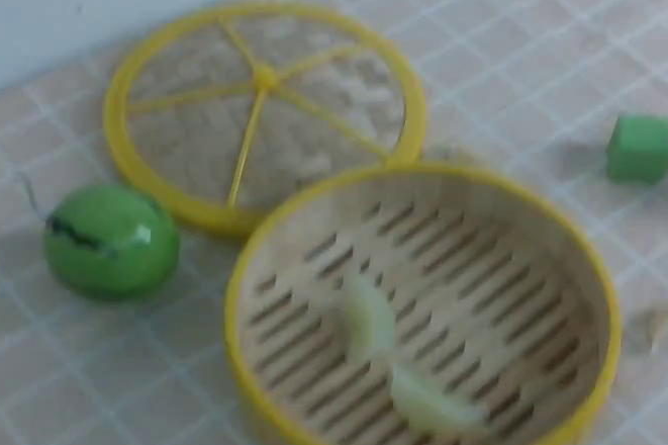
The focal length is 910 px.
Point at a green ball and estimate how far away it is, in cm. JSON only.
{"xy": [109, 230], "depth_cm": 52.3}
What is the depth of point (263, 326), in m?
0.535
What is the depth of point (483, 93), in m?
0.691
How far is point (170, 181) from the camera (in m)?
0.610
